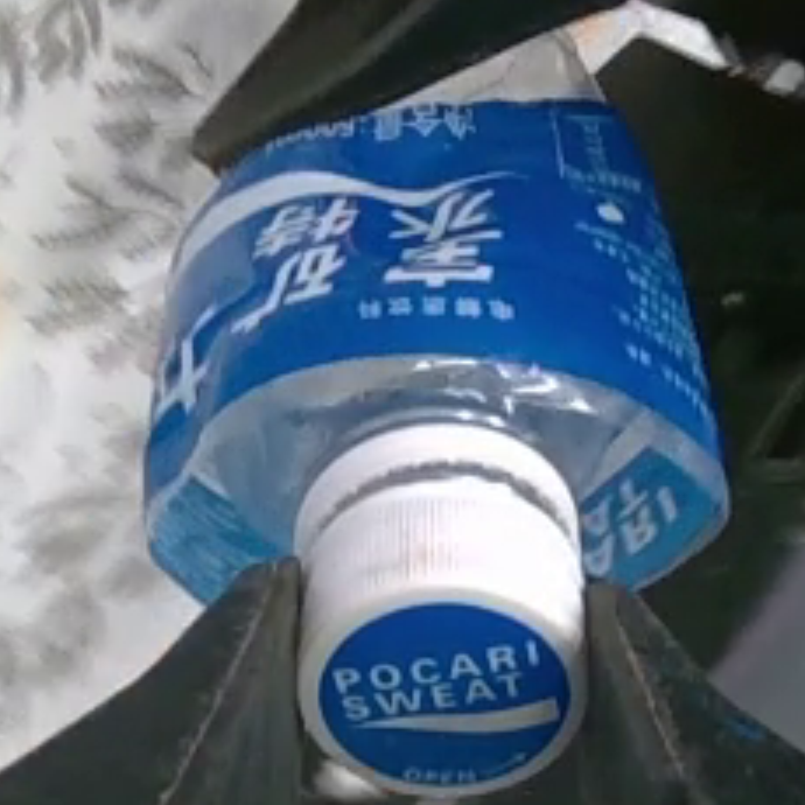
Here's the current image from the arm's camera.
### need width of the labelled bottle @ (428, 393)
2.9 in

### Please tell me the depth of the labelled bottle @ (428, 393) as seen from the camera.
6.1 in

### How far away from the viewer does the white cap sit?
5.2 in

